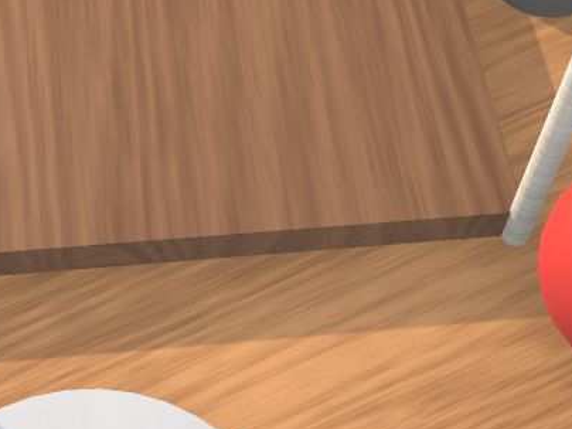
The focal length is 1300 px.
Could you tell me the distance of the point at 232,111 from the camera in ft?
1.576

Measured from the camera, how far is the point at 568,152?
0.501 m

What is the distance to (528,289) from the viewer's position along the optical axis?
46.5 centimetres

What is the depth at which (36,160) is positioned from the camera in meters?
0.461

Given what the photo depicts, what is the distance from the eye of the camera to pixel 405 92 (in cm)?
49.2

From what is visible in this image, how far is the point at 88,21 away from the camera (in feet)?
1.638

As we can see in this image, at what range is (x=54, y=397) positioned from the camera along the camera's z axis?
374 millimetres
